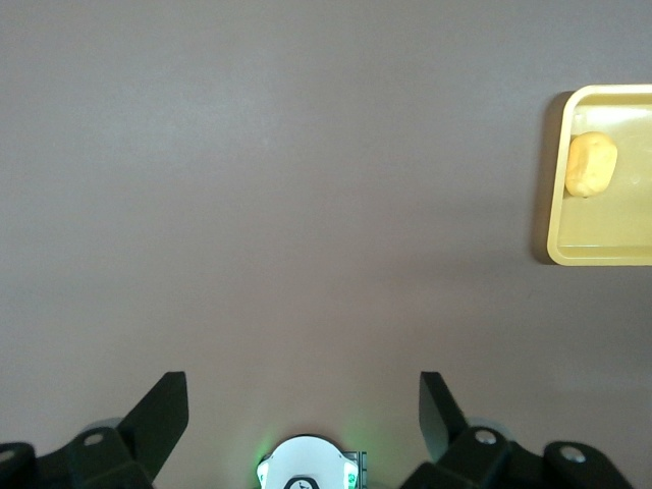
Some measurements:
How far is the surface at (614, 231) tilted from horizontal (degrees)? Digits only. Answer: 1
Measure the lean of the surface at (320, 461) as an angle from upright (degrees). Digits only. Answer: 60
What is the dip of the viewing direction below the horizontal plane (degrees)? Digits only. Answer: 78
